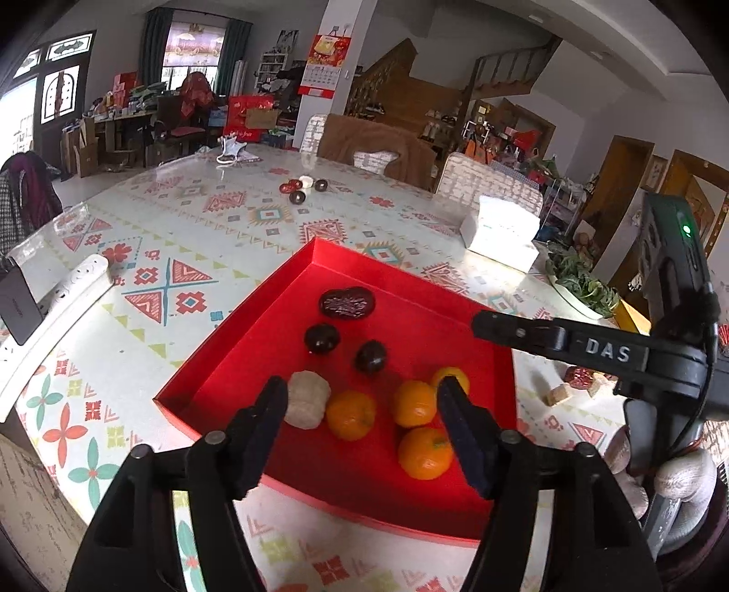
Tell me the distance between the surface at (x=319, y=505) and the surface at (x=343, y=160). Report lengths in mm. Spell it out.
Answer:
Nine hundred seventy-one millimetres.
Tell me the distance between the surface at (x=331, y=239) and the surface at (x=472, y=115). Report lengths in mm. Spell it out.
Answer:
Two thousand nine hundred fifty-four millimetres.
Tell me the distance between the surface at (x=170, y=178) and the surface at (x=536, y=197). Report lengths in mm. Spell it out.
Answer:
One thousand one hundred thirty-two millimetres.
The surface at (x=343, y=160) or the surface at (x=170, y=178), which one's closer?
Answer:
The surface at (x=170, y=178).
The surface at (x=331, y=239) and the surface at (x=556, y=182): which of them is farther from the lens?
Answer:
The surface at (x=556, y=182).
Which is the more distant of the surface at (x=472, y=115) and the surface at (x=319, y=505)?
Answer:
The surface at (x=472, y=115).
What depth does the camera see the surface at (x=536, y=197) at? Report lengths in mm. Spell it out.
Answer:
Eight hundred forty-three millimetres.
